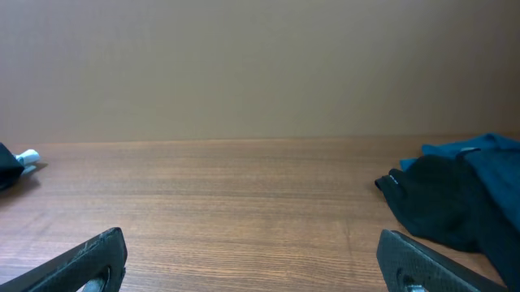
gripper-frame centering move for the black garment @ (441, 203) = right: 9.8 inches and down: 5.9 inches
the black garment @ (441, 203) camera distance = 14.0 inches
